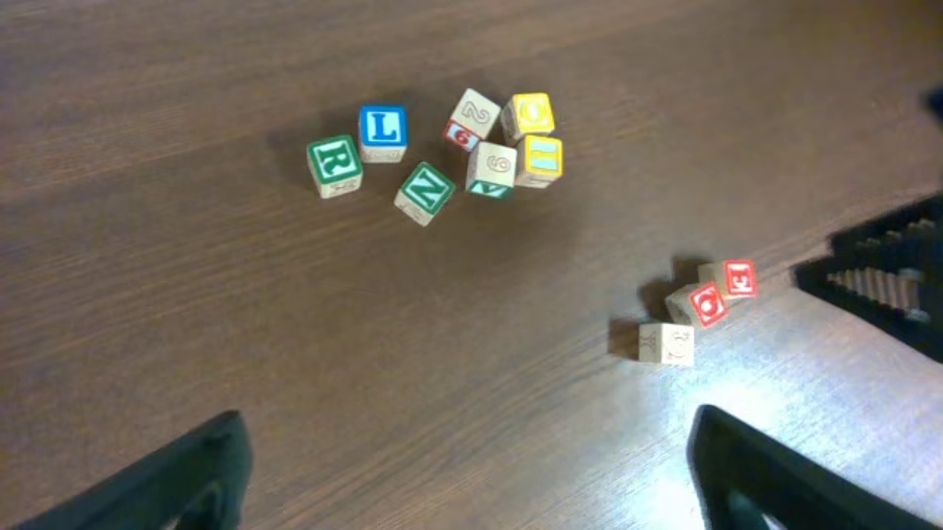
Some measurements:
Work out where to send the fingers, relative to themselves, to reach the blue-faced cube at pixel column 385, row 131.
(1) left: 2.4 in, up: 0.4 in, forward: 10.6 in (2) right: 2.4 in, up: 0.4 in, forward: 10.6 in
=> (1)
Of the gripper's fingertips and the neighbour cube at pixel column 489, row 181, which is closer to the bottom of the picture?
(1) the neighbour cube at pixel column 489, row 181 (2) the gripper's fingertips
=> (2)
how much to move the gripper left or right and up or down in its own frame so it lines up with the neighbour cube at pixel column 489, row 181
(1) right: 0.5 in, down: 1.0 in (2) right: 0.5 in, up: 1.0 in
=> (1)
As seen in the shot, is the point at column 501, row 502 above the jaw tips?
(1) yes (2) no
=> (2)
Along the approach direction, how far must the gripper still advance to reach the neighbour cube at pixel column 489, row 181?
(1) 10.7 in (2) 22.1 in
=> (1)
